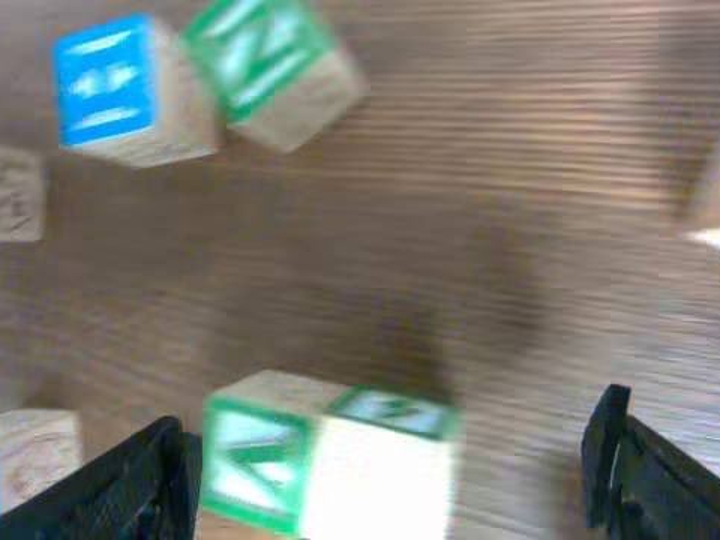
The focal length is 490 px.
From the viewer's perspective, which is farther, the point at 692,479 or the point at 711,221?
the point at 711,221

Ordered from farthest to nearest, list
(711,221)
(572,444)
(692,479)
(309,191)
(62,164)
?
(62,164)
(309,191)
(572,444)
(711,221)
(692,479)

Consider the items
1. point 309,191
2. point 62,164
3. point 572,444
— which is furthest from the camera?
point 62,164

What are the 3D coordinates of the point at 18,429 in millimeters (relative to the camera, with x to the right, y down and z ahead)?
(-108, 51, 154)

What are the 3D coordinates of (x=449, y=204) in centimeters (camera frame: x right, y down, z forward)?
(2.5, -1.8, 13.3)

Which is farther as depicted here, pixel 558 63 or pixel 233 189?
pixel 233 189

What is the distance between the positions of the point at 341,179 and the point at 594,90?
0.233ft

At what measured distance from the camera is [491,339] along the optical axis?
13.0 centimetres

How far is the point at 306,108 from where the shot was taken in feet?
0.424

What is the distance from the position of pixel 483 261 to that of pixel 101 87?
0.112 m

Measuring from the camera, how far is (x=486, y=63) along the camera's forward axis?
13.0 centimetres

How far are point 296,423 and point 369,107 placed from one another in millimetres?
89

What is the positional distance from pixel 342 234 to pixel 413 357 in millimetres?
41

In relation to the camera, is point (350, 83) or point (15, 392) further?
point (15, 392)

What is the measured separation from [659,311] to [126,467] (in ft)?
0.391

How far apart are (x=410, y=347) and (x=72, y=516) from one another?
0.092 metres

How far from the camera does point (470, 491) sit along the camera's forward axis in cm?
13.2

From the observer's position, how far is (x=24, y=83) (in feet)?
0.584

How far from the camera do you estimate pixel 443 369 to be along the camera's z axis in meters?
0.134

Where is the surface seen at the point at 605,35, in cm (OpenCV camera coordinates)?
(6.2, -5.9, 12.1)

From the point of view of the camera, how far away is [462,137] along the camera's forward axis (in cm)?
13.2

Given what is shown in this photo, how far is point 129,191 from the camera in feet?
0.540

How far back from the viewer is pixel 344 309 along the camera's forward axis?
143 millimetres
